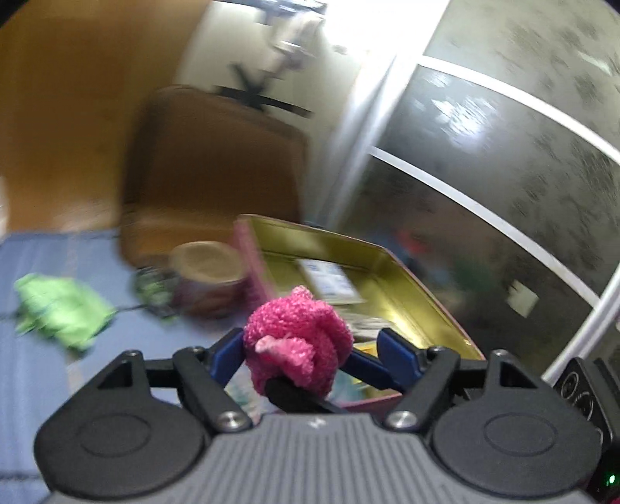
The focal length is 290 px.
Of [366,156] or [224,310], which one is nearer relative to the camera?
[224,310]

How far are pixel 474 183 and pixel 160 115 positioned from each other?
58.9 centimetres

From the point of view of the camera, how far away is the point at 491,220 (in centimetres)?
49.5

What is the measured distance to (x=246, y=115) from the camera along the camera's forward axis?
0.457 metres

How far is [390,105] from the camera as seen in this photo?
1.982 ft

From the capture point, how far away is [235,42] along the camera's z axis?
1.216ft

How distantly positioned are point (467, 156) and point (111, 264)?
25.85 inches

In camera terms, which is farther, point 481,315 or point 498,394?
point 481,315

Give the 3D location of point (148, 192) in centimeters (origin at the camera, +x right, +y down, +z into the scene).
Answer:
(-27.5, -11.8, 40.1)

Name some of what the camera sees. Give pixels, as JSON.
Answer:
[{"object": "blue mat", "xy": [35, 365]}]

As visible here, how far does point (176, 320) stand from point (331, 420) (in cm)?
27.0

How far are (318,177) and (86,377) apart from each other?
0.649 metres

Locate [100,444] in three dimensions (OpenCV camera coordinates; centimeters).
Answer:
(-4.8, 4.0, 4.1)

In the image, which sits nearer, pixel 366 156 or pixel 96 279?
pixel 96 279

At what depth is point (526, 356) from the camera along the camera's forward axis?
0.456 m

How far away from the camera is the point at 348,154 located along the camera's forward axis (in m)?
0.677

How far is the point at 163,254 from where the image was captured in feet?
1.182

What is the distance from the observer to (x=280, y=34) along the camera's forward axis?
385mm
